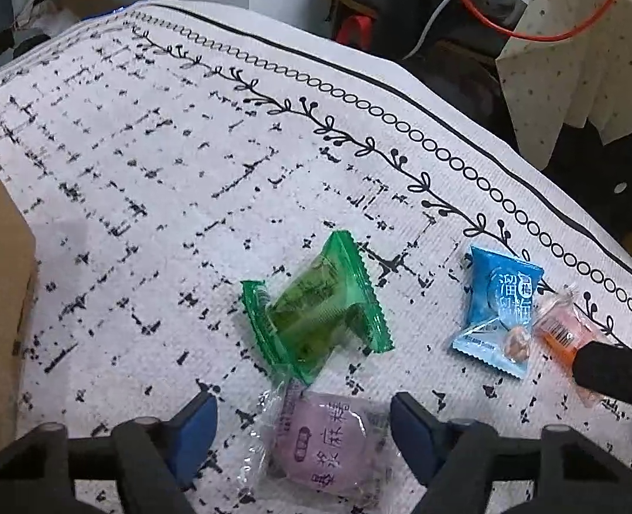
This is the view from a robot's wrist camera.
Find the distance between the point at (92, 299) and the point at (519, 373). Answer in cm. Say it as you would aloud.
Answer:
twenty-one centimetres
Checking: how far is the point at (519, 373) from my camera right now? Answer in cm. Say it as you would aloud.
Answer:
twenty centimetres
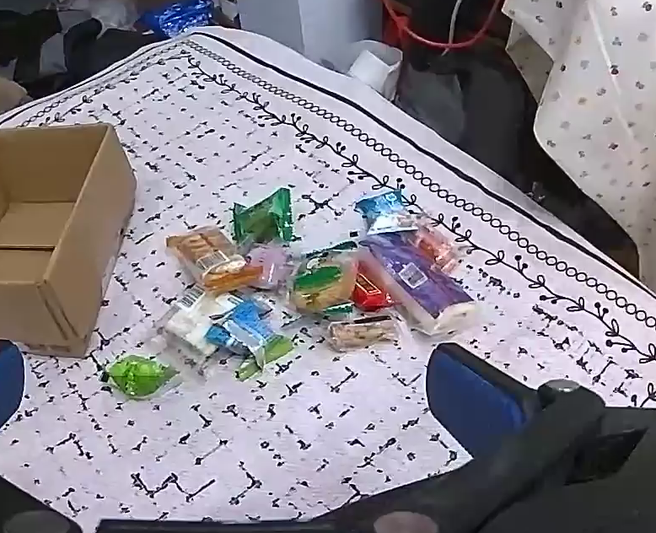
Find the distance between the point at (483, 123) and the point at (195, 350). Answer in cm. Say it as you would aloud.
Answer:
eighty centimetres
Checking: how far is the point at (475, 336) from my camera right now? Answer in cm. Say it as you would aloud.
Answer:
forty-nine centimetres
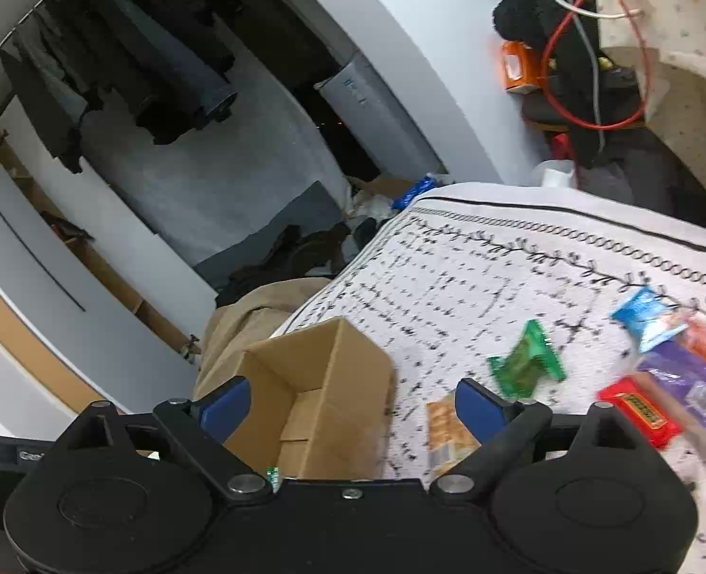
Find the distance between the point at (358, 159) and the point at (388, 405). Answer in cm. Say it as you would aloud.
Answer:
one hundred seventy-nine centimetres
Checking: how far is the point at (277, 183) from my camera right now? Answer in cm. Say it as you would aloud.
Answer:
one hundred ninety-five centimetres
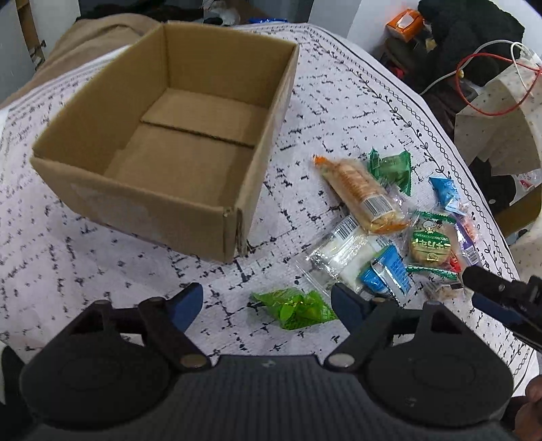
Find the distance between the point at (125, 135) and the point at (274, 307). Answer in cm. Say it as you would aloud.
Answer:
twenty-two centimetres
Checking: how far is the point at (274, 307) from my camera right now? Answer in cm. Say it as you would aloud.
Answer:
sixteen centimetres
